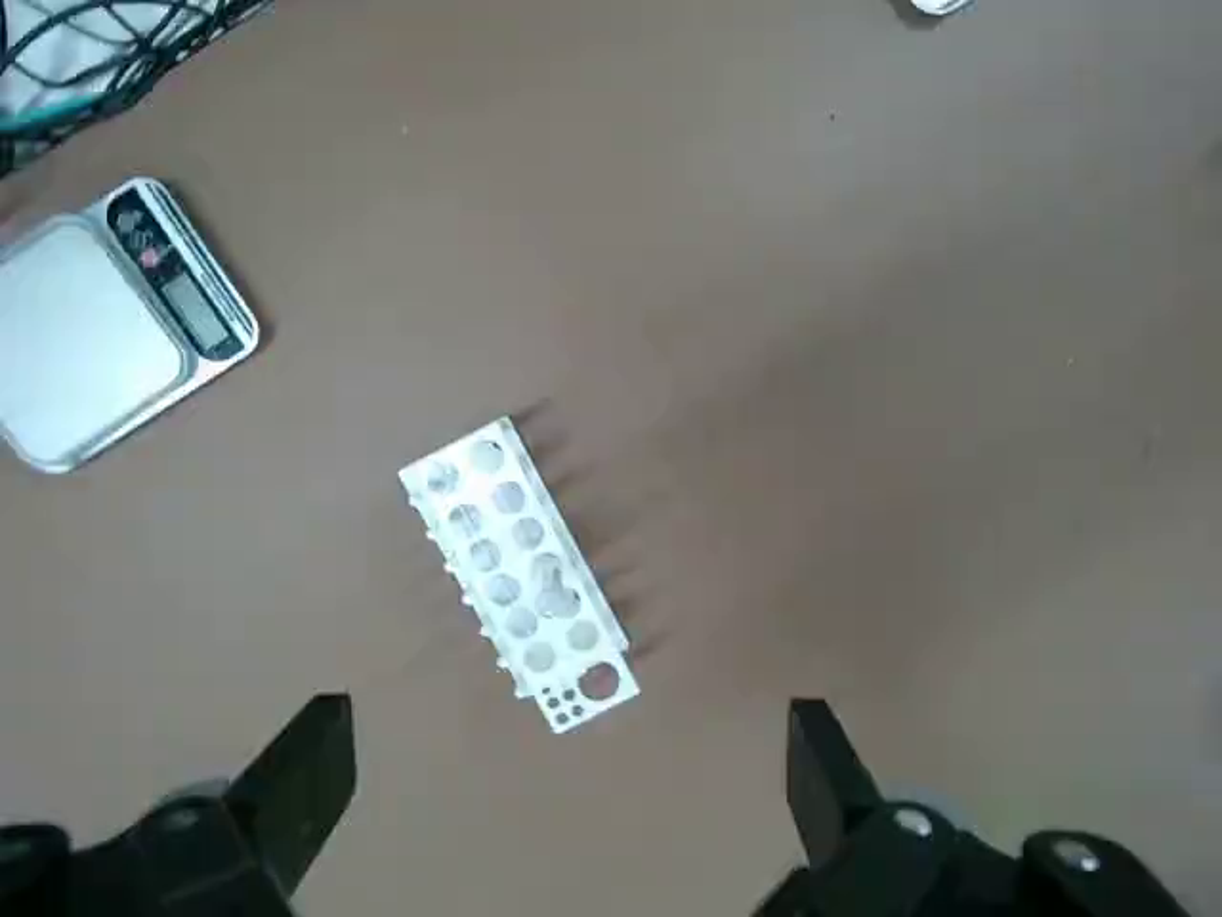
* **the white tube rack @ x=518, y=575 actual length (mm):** 221
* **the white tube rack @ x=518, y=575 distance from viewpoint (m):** 0.52
